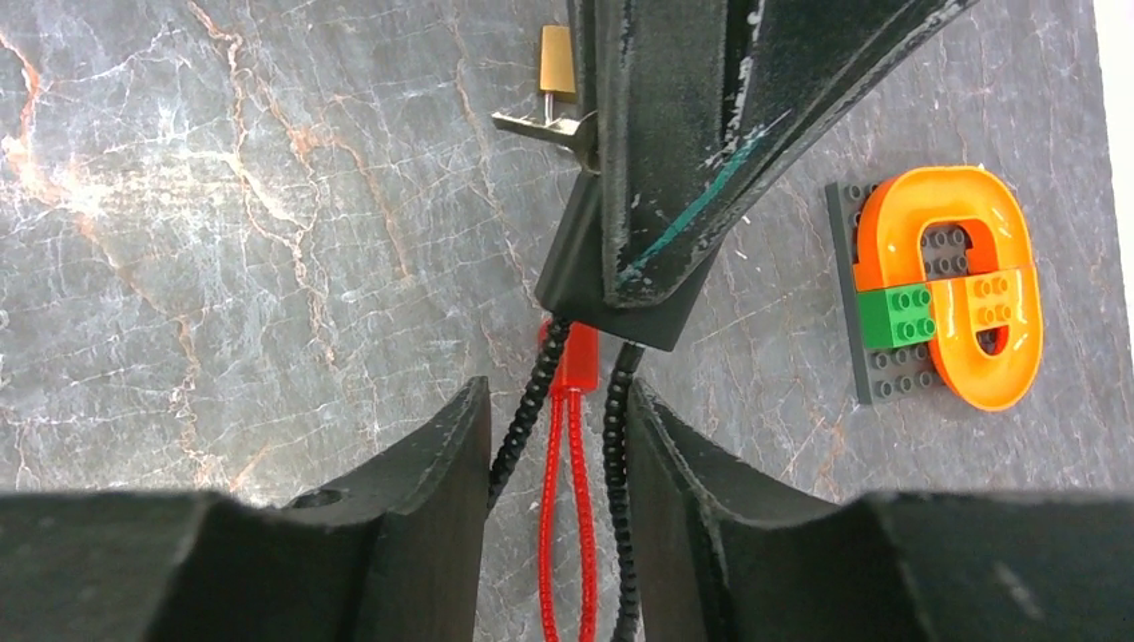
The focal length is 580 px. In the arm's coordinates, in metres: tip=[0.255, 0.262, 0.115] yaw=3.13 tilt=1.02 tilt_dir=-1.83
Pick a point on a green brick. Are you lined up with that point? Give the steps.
Green brick: at (899, 327)
Spot straight below the gripper: (466, 380)
Offset right in the image ≈ 0.223 m
Offset up in the image ≈ 0.028 m
Image right, in the arm's axes = (cos(yaw), sin(yaw)) = (cos(3.13), sin(3.13)) = (-1.000, 0.012)
Image up, in the arm's axes = (-sin(yaw), cos(yaw)) = (-0.012, -1.000)
Move = offset right · image right + offset up · image up = 0.223 · (-1.000, 0.012) + 0.028 · (-0.012, -1.000) = (-0.223, -0.025) m
Goal = tip + move = (0.255, 0.262) + (-0.223, -0.025) = (0.032, 0.237) m
Distance to move = √((-0.223)² + (-0.025)²) = 0.224 m
Lined up (within 0.02 m)? 0.224 ≥ 0.02, so no
